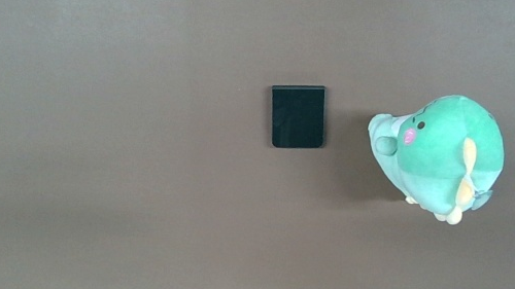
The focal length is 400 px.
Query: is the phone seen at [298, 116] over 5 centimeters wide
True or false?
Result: true
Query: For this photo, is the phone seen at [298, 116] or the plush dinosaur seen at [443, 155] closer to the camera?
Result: the plush dinosaur
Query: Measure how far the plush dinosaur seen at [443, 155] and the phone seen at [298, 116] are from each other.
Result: It's about 22.3 centimeters.
